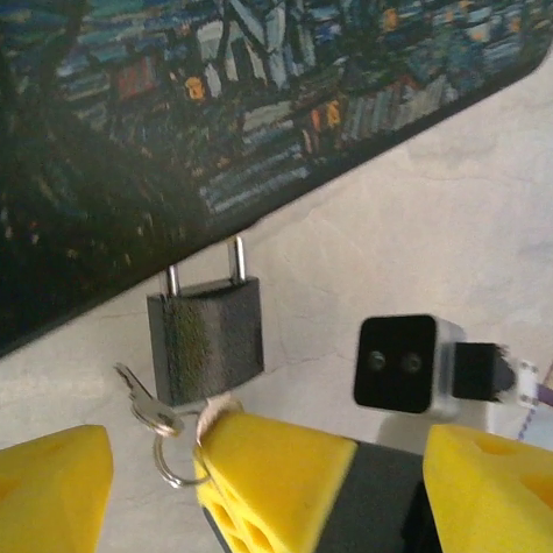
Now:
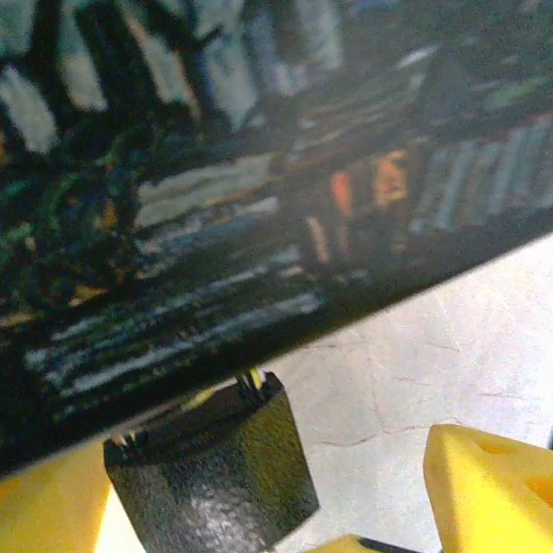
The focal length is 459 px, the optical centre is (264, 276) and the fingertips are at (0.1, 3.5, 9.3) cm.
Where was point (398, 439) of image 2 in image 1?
[299, 369]
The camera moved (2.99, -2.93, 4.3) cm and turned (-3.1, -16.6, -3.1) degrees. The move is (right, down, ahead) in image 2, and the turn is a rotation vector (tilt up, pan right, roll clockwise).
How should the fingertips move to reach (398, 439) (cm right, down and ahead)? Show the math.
Same point in image 1: (299, 369)
Lens distortion: small
Without the rotation = (299, 369) rotated by (3.1, 16.6, 3.1) degrees = (434, 354)
Shift in y = 354 - 439 = -85 px
Pixels from centre = 354 - 276 = 78 px
Depth = (focal length × move down - pixels from centre × move ahead) / shift = (459 × (-2.93) - 78 × 4.3) / (-85) = (-1344.87 - 335.4) / (-85) = -1680.27 / (-85) = 19.8 cm
Right of the camera = (x - centre x) × depth / focal length = (398 - 264) × 19.8 / 459 = 5.8 cm
Down from the camera = (y - centre y) × depth / focal length = (439 - 276) × 19.8 / 459 = 7.0 cm
Offset = (right, down, depth) - fingertips = (5.8, 7.0, 19.8) - (0.1, 3.5, 9.3) = (5.7, 3.5, 10.5) cm
Between the fingers? no
